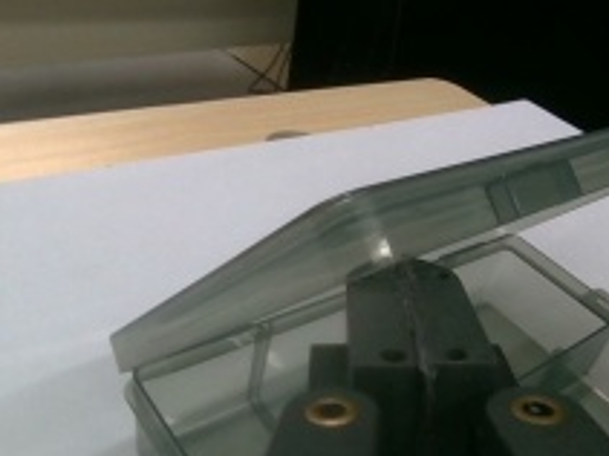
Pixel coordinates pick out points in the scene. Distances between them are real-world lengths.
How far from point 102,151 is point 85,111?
1550 millimetres

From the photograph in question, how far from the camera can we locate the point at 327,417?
7.1 centimetres

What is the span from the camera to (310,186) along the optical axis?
38.4cm

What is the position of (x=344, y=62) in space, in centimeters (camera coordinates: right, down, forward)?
(9.3, -37.2, 143.9)

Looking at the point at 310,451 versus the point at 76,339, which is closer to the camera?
the point at 310,451

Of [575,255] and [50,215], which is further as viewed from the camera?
[575,255]

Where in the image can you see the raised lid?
(474, 197)

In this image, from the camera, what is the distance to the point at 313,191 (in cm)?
38.0

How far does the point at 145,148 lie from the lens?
0.431 metres

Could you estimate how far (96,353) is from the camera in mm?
248

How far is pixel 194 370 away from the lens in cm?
21.3

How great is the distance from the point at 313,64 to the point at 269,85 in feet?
2.238

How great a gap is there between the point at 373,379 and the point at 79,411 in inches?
7.06

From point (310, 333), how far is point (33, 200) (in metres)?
0.167

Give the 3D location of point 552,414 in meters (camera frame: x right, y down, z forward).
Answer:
(0.028, 0.021, 0.068)

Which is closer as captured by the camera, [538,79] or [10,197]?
[10,197]

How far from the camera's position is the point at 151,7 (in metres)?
1.597

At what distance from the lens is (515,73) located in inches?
44.89
